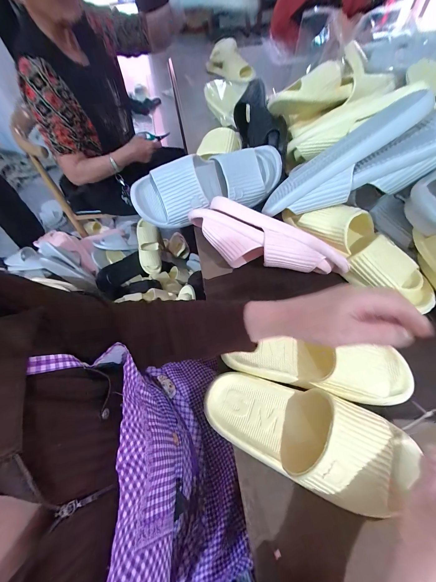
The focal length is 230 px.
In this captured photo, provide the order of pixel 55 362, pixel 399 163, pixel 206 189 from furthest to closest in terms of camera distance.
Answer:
pixel 206 189 > pixel 399 163 > pixel 55 362

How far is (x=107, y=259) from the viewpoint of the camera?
1204 mm

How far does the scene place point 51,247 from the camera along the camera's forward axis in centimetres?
108.8

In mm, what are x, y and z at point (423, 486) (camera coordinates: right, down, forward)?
(191, 181, 218)

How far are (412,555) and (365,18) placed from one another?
3.503 feet

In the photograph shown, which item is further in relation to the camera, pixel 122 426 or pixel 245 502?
pixel 245 502

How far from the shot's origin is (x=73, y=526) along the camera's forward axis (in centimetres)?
15.3

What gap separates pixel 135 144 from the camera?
826 mm

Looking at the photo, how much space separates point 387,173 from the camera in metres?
0.366

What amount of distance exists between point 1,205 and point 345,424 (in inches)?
63.77

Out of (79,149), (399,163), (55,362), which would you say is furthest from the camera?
(79,149)

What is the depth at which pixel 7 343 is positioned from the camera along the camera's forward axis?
0.160 m

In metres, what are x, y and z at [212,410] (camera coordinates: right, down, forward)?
(-0.007, 0.162, 0.318)

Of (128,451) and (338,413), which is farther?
(338,413)

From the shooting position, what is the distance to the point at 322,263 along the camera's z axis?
1.218 ft

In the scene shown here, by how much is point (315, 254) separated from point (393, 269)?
5.59 inches

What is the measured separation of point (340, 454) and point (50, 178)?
1.246 metres

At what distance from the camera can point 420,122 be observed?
357 millimetres

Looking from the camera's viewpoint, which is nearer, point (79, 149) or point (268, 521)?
point (268, 521)

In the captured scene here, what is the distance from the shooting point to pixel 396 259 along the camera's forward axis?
1.297ft

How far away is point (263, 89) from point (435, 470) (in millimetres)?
775

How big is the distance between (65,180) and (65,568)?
114.3cm

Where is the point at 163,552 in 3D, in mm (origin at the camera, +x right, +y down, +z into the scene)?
(-48, 230, 207)
